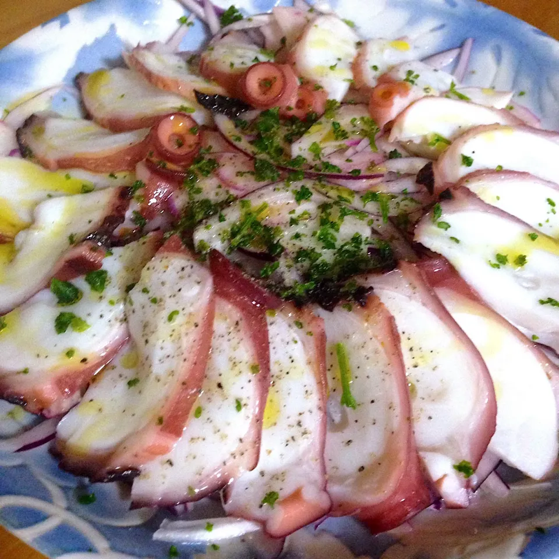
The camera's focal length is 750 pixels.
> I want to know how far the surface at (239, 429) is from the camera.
19.8 centimetres
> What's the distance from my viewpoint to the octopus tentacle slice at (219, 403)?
20.1 centimetres
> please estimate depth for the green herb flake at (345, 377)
20.8 centimetres
